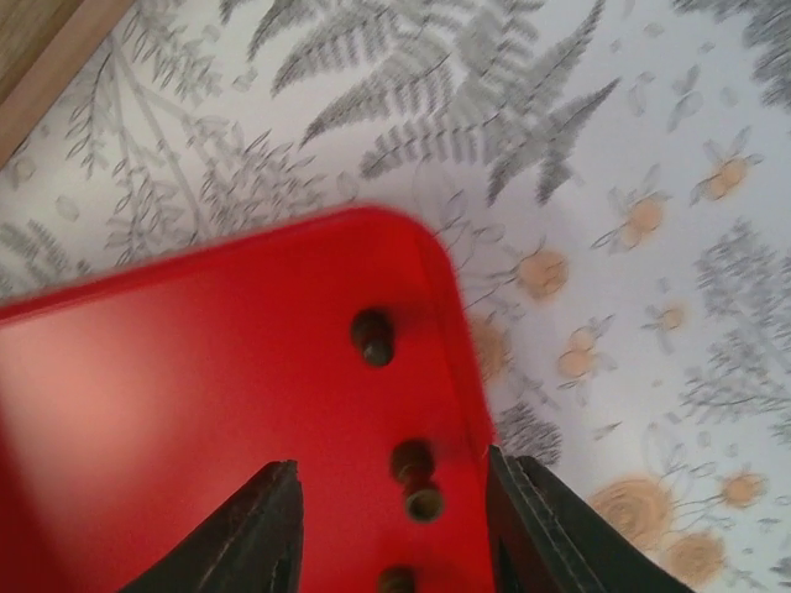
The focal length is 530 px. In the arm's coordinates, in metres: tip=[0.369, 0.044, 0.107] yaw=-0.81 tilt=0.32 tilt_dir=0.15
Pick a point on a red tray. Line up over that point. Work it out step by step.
Red tray: pixel (82, 410)
Going straight down, the gripper lands at: (366, 370)
Gap right in the picture ≈ -0.096 m
Gap up in the picture ≈ -0.017 m
Picture right, in the arm's axes = (cos(yaw), sin(yaw)) = (cos(-0.81), sin(-0.81)) = (0.689, -0.724)
Picture up, in the arm's axes = (-sin(yaw), cos(yaw)) = (0.724, 0.689)
Move = gap right × picture right + gap up × picture up = -0.096 × (0.689, -0.724) + (-0.017) × (0.724, 0.689) = (-0.078, 0.058) m
Target = tip + move = (0.369, 0.044) + (-0.078, 0.058) = (0.291, 0.102) m
Distance to move = √((-0.078)² + 0.058²) = 0.097 m
Already lined up (within 0.02 m)? 0.097 ≥ 0.02, so no
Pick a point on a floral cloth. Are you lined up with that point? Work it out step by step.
Floral cloth: pixel (645, 153)
Going straight down, the gripper lands at: (366, 370)
Gap right in the picture ≈ 0.104 m
Gap up in the picture ≈ 0.067 m
Picture right, in the arm's axes = (cos(yaw), sin(yaw)) = (cos(-0.81), sin(-0.81)) = (0.689, -0.724)
Picture up, in the arm's axes = (-sin(yaw), cos(yaw)) = (0.724, 0.689)
Move = gap right × picture right + gap up × picture up = 0.104 × (0.689, -0.724) + 0.067 × (0.724, 0.689) = (0.120, -0.029) m
Target = tip + move = (0.369, 0.044) + (0.120, -0.029) = (0.489, 0.015) m
Distance to move = √(0.120² + (-0.029)²) = 0.123 m
Lined up (within 0.02 m)? 0.123 ≥ 0.02, so no
